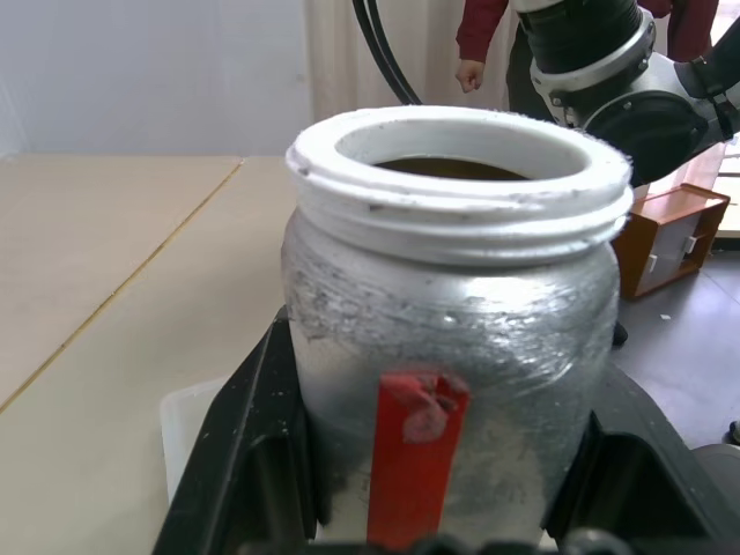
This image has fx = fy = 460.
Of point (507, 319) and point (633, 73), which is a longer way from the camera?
Point (633, 73).
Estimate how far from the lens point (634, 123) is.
25.1 centimeters.
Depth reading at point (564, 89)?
25.5 centimeters.
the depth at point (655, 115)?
24.6 centimeters.
